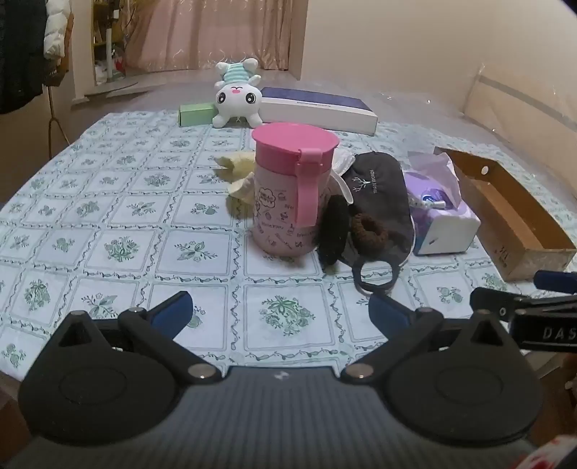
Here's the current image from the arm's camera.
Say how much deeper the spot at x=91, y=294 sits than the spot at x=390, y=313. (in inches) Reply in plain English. The front-to-back separation from the spot at x=390, y=313 back to the spot at x=91, y=294 is 5.4 inches.
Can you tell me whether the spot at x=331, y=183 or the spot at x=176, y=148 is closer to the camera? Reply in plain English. Of the spot at x=331, y=183 and the spot at x=176, y=148, nearest the camera position is the spot at x=331, y=183.
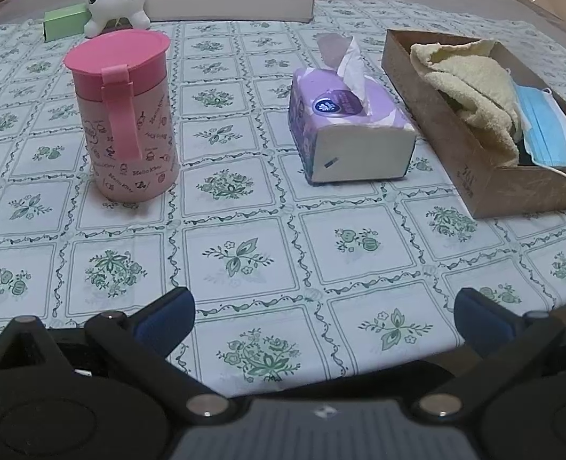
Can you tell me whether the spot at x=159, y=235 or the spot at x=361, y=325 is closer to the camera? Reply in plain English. Of the spot at x=159, y=235 and the spot at x=361, y=325, nearest the camera position is the spot at x=361, y=325.
